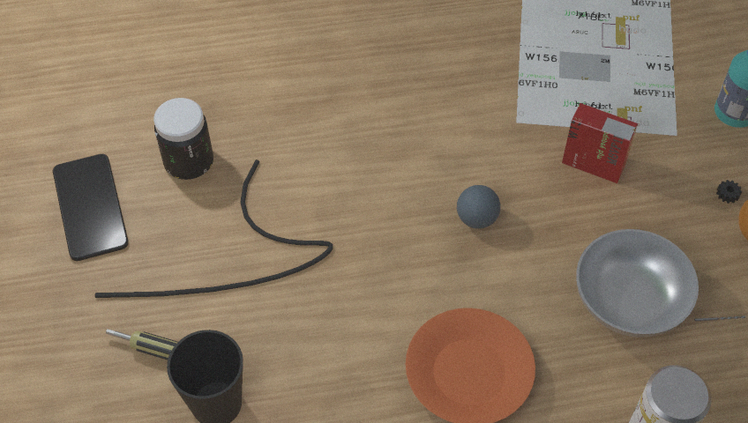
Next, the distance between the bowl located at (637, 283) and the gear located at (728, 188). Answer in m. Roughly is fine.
My estimate is 0.2 m.
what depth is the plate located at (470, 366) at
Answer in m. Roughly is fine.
Somewhere near 1.3 m.
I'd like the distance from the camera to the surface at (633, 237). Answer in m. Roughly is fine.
1.4 m or so.
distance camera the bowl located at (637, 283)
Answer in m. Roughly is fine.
The depth is 1.4 m.
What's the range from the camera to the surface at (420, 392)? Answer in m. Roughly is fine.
It's 1.3 m away.
